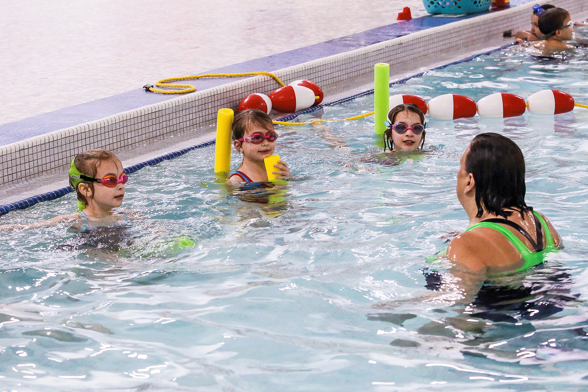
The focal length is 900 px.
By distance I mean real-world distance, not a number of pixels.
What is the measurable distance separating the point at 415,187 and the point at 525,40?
4.33 metres

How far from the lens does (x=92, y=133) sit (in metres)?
5.05

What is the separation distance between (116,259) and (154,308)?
1.66ft

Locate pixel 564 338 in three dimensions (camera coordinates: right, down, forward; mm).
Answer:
(867, 457, 2931)

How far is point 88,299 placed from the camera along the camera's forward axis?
3.39 meters

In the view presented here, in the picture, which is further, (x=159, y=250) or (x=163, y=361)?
(x=159, y=250)

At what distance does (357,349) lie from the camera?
2978 millimetres

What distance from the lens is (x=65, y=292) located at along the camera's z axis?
11.3 feet

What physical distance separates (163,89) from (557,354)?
11.7ft

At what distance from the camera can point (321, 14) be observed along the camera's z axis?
29.2ft

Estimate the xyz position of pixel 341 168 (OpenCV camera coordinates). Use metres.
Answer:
(0.26, -0.16, 5.01)

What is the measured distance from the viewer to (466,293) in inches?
124

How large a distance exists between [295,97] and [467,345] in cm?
343

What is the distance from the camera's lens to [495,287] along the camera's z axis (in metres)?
3.14

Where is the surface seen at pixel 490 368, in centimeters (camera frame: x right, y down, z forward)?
(60, 53, 280)

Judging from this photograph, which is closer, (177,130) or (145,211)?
(145,211)

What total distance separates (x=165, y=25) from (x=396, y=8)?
8.12 ft

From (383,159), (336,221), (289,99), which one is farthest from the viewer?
(289,99)

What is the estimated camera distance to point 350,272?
3.59m

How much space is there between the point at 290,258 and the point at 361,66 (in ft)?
12.1

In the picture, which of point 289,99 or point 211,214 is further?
point 289,99

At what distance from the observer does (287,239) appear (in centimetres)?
397

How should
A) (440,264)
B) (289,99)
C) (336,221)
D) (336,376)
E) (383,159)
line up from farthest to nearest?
1. (289,99)
2. (383,159)
3. (336,221)
4. (440,264)
5. (336,376)
